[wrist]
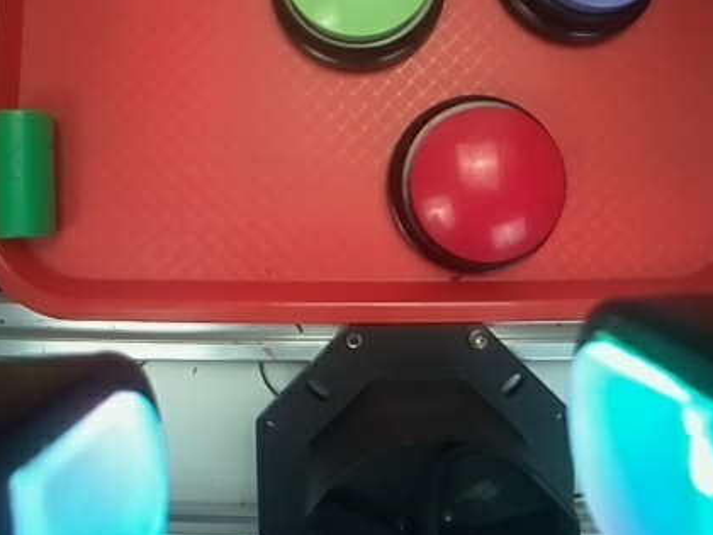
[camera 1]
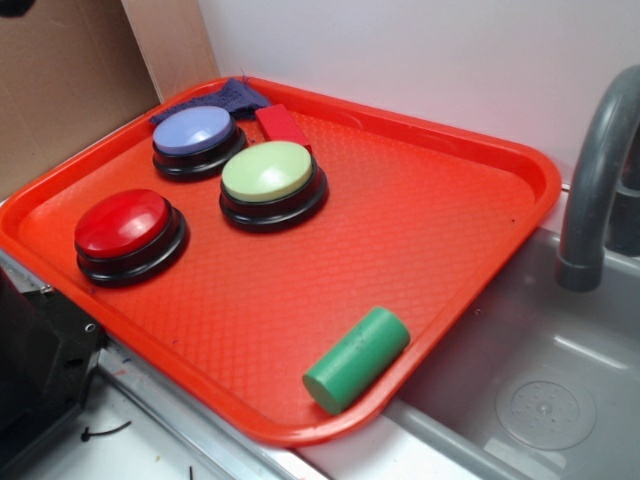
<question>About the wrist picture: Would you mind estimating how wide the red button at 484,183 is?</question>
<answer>Something like 3.1 inches.</answer>
